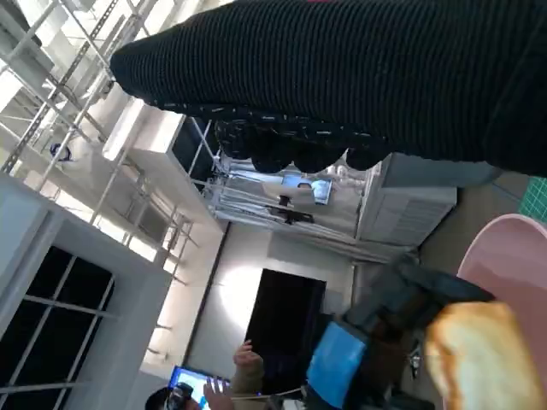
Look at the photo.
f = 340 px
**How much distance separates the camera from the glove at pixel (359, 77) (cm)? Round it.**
9 cm

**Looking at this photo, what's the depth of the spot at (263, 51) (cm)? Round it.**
10 cm

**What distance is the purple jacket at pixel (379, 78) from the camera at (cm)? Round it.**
not in this picture

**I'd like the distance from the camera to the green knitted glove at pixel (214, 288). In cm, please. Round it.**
not in frame

